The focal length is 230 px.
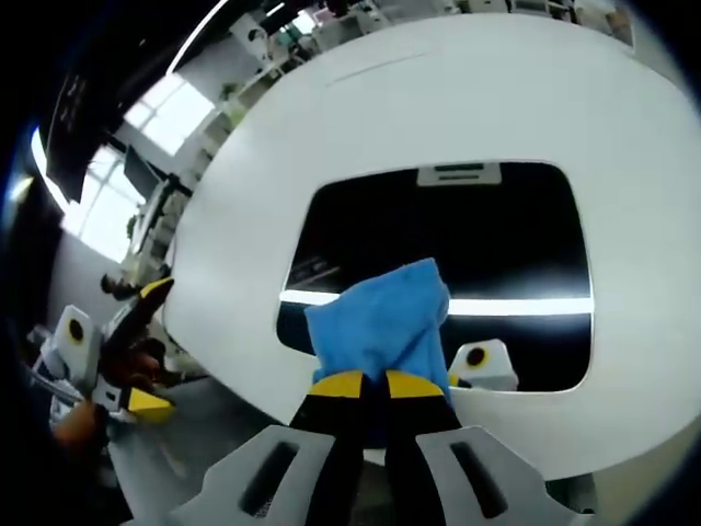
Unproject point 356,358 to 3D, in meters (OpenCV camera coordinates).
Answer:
(-0.003, 0.045, 0.108)

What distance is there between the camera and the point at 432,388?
3.47 inches

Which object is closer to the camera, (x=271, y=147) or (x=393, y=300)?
(x=393, y=300)

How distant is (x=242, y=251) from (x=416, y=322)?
242 mm

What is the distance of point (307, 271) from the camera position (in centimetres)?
18.9

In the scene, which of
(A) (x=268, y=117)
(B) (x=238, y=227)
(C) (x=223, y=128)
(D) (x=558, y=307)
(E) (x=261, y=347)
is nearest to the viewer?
(D) (x=558, y=307)

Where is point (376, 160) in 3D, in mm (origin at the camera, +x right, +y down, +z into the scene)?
(13, -106, 210)

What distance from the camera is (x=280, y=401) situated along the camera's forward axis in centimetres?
15.9

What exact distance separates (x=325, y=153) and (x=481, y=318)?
248 mm

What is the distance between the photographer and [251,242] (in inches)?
10.22

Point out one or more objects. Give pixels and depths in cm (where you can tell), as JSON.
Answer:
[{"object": "blue cleaning cloth", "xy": [378, 323], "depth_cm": 11.0}, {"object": "mirror", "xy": [471, 241]}]

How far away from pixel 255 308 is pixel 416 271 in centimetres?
17.1

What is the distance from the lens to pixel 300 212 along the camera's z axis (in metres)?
0.232

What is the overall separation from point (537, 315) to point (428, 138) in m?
0.179

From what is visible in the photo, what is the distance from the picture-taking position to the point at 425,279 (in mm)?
111

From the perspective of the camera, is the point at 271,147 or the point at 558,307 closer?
the point at 558,307

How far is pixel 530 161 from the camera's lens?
0.433 feet

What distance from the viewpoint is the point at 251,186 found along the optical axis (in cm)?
32.8
